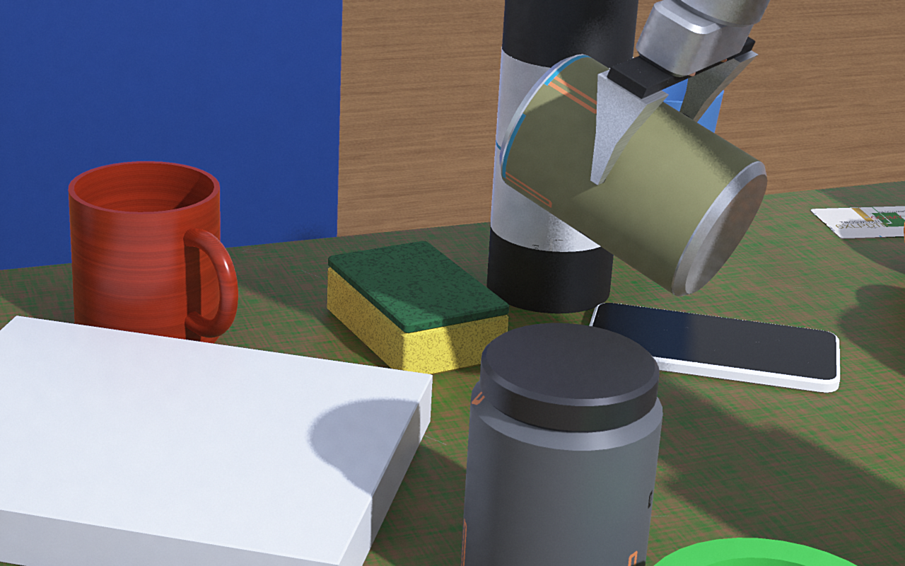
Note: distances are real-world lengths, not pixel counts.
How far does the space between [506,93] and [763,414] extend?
23.5cm

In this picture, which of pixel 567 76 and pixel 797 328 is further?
pixel 797 328

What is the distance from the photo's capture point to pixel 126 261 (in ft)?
2.842

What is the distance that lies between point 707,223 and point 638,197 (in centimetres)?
3.4

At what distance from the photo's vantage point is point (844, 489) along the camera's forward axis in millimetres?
805

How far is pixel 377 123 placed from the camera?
127.40 inches

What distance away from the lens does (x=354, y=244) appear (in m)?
1.058

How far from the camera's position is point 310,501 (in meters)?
0.717

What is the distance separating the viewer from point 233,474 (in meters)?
0.735

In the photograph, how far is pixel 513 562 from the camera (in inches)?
26.32

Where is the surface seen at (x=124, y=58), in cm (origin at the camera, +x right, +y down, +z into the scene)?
(-43.7, -29.9, 218.7)

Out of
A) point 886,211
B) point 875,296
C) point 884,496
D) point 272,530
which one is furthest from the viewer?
point 886,211

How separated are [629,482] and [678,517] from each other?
126 millimetres

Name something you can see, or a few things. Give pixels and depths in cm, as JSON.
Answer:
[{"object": "jar", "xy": [561, 450], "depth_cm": 64.2}, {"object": "can", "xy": [649, 191], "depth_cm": 74.6}]

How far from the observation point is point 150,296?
876 mm

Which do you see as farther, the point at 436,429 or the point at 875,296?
the point at 875,296

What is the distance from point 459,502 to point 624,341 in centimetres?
13.7

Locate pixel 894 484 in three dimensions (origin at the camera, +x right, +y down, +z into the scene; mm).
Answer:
(219, 100, 812)
